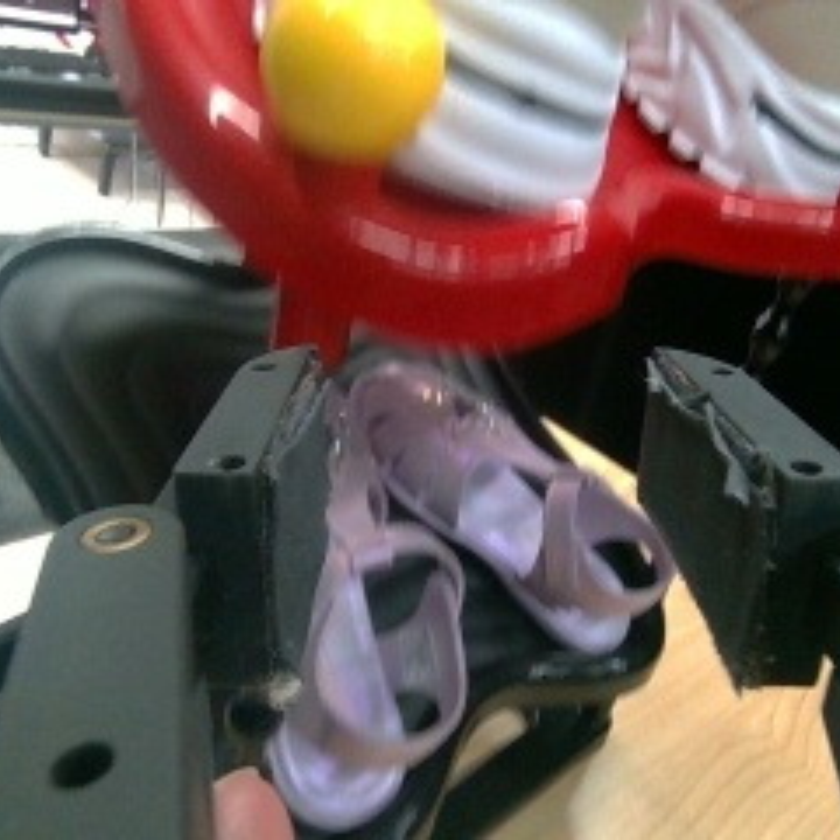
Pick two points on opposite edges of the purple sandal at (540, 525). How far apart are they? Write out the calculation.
True span ~ 16.3 cm
Edge pixels: (368, 372), (638, 612)
Span in the image = sqrt((638 - 368)**2 + (612 - 372)**2) = 361 px
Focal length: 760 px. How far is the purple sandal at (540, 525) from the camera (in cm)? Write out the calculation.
Depth = focal length * true span / span in the image = 760 * 16.3 / 361 = 34.3 cm
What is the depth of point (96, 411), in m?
0.31
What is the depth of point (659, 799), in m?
0.42
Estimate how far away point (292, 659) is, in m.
0.09
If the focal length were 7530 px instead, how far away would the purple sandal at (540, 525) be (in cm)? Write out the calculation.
Depth = focal length * true span / span in the image = 7530 * 16.3 / 361 = 340.0 cm
